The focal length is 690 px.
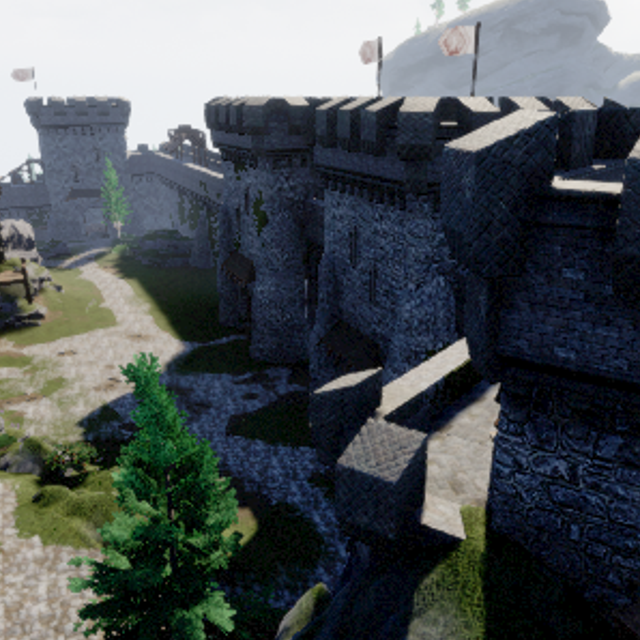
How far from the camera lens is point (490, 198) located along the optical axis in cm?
973

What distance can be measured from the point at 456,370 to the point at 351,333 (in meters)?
16.2

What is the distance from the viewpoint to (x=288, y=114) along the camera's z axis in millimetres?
44792

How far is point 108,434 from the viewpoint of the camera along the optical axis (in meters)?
37.5

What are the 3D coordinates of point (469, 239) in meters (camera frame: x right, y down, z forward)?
(2.17, -1.14, 9.90)

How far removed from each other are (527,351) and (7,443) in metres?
29.1

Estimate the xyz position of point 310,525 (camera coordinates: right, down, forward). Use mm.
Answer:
(-368, 9039, 29704)

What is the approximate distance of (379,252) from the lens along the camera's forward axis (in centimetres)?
3186

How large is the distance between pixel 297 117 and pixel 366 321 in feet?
56.4

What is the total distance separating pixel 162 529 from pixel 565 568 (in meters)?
10.1

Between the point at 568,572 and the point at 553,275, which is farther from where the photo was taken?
the point at 568,572

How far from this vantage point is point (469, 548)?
12.1 m

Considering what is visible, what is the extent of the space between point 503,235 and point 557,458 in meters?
3.92

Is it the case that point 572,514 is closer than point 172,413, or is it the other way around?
point 572,514

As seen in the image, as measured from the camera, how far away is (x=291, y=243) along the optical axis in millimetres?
47205

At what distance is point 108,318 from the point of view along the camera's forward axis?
2273 inches

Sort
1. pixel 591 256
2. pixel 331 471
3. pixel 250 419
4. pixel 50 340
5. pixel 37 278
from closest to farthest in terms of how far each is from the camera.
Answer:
1. pixel 591 256
2. pixel 331 471
3. pixel 250 419
4. pixel 50 340
5. pixel 37 278

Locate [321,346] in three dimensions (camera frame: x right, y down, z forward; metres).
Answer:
(0.14, 1.57, 38.07)

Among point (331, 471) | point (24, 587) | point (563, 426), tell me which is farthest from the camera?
point (331, 471)

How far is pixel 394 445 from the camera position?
13.1 metres

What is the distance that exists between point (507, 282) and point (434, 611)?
5747mm

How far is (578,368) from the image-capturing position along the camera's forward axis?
994 centimetres

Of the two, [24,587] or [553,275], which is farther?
[24,587]
